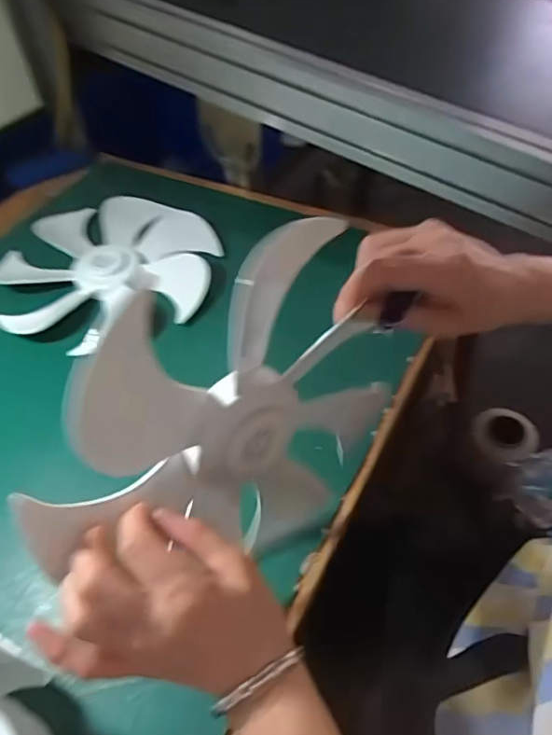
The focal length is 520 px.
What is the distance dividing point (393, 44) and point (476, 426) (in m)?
0.813

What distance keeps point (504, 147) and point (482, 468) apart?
2.575 feet

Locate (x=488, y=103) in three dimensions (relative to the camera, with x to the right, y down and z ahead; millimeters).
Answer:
(382, -475, 963)

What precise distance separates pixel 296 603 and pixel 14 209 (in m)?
0.710

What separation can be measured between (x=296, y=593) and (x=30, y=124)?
0.780m

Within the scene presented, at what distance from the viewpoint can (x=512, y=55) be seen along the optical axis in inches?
34.87

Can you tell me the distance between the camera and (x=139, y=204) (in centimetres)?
73.8

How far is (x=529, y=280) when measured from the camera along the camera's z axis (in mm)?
347

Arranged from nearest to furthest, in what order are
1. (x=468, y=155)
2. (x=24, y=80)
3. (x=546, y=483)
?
(x=468, y=155)
(x=24, y=80)
(x=546, y=483)

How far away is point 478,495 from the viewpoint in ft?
3.698

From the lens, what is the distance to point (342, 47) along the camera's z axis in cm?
107.3

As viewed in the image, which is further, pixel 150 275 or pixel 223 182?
pixel 223 182

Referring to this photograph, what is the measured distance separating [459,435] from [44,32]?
3.476 feet

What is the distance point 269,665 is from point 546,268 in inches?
12.04

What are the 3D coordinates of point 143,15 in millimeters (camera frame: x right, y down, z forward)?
(-176, -464, 709)

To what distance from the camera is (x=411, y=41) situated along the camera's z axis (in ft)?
3.459

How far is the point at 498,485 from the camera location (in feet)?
3.721

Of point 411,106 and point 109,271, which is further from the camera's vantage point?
point 109,271

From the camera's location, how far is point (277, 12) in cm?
97.6

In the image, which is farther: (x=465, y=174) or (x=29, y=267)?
(x=29, y=267)

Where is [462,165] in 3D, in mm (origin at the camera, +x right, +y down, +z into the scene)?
(203, -220, 581)

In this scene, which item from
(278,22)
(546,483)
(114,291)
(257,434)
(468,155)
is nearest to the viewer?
(257,434)

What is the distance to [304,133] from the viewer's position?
663mm
